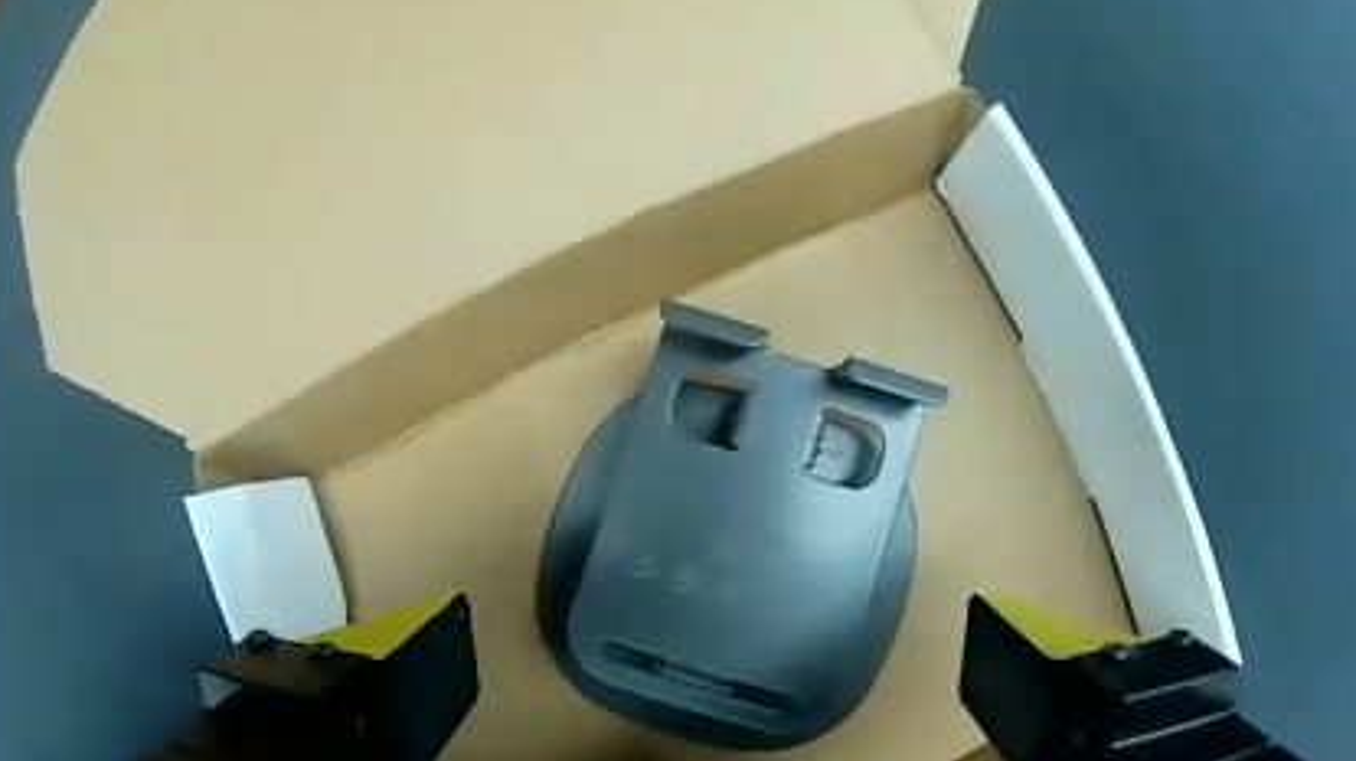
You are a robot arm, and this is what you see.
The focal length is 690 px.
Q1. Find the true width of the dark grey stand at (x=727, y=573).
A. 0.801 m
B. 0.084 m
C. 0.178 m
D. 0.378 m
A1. B

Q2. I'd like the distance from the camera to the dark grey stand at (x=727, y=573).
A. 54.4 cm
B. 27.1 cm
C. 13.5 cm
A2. C

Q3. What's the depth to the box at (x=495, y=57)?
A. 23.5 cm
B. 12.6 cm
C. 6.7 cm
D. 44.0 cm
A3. B

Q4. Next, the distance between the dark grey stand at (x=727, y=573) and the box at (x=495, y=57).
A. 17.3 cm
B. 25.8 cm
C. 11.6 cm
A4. C

